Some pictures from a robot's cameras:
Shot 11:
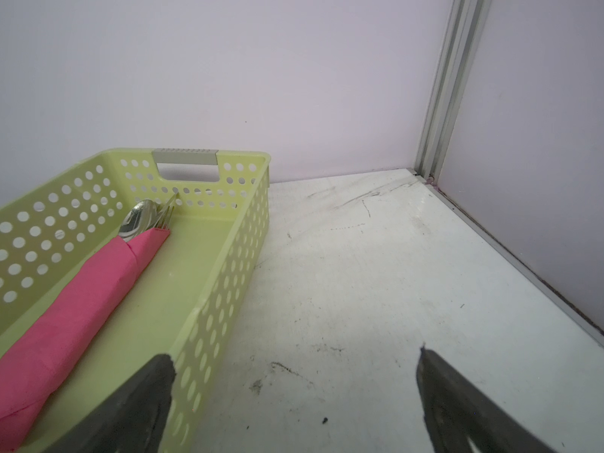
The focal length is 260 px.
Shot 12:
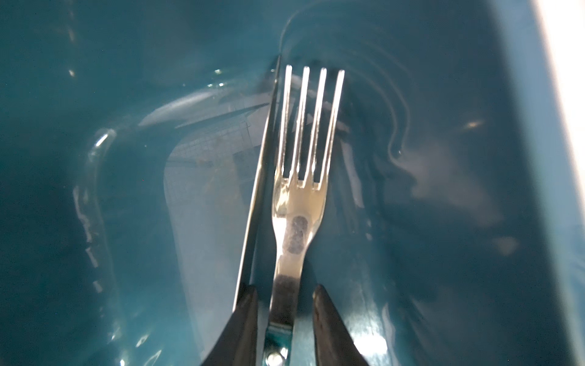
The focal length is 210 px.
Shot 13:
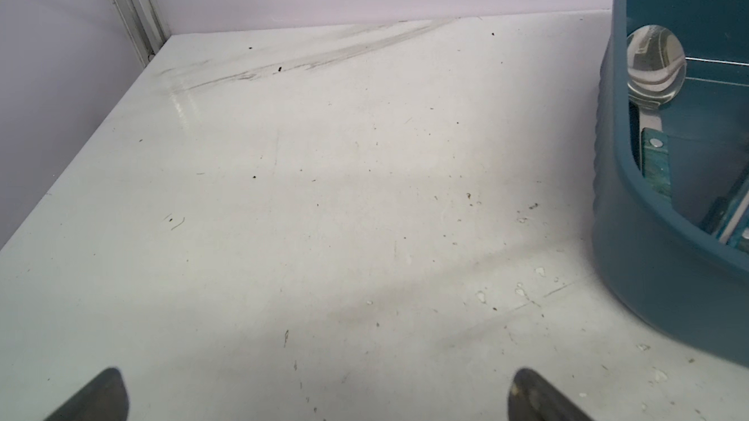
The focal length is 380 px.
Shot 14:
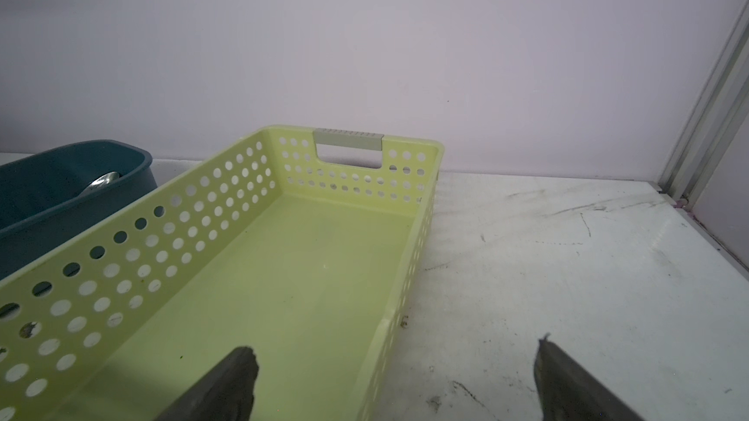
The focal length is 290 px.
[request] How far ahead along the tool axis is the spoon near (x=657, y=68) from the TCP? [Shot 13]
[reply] Approximately 7.4 inches
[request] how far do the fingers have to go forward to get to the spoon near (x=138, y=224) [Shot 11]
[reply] Approximately 7.6 inches
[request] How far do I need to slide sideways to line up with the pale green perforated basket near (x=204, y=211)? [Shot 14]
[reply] 6.6 inches left
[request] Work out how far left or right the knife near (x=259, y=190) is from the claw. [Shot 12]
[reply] 0.5 inches left
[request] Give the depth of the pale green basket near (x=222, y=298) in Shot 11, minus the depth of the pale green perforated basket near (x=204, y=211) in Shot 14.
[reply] -3.9 inches
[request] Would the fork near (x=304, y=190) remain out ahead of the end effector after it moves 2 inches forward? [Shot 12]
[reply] No
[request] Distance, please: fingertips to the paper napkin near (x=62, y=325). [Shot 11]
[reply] Approximately 7.8 inches
